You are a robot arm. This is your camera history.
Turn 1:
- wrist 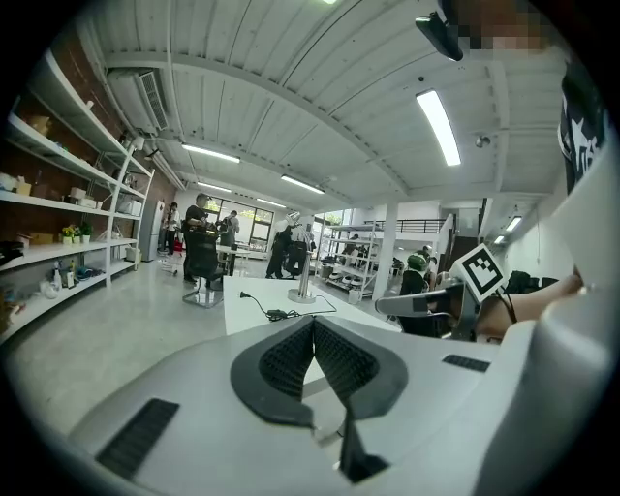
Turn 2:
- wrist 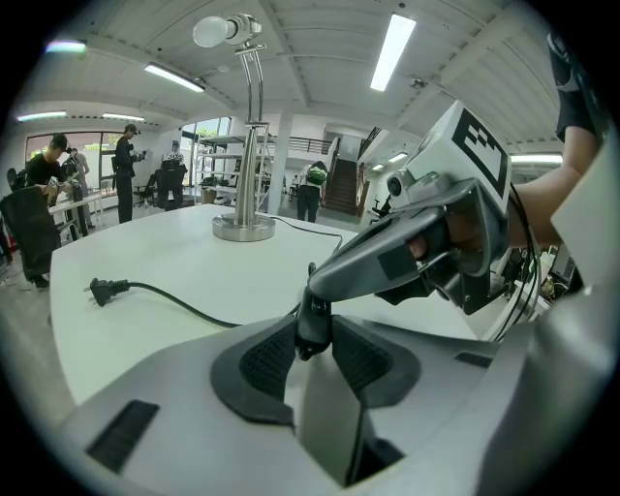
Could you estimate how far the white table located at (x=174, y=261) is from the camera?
0.17 meters
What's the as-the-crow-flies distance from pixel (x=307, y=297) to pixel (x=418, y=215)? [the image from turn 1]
8.44 meters
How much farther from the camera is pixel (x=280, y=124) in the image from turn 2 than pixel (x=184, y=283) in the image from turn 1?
0.48 meters
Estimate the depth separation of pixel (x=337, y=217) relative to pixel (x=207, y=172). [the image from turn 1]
1.94 meters
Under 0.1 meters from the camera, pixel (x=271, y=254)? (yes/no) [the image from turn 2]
no
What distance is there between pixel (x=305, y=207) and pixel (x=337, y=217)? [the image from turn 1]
1.32 meters
